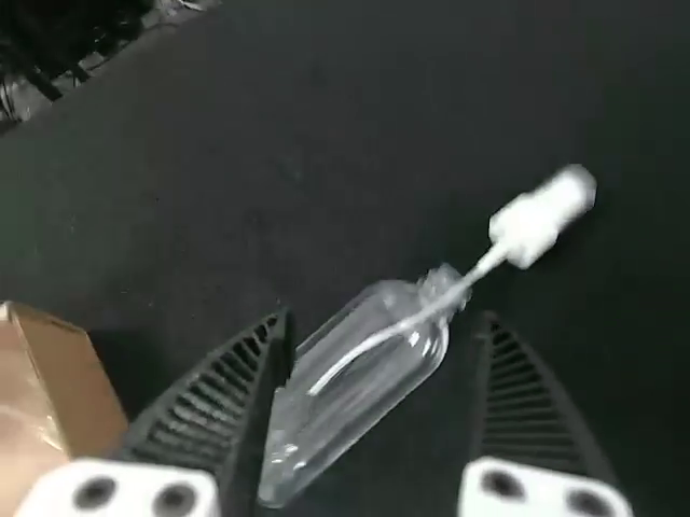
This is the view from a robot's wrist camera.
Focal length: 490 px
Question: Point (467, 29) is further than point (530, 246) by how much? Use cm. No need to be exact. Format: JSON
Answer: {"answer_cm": 6}

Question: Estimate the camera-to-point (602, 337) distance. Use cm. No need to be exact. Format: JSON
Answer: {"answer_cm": 20}

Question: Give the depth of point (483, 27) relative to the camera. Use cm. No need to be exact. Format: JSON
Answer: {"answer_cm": 27}

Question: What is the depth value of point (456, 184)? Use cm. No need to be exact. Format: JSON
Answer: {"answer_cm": 24}

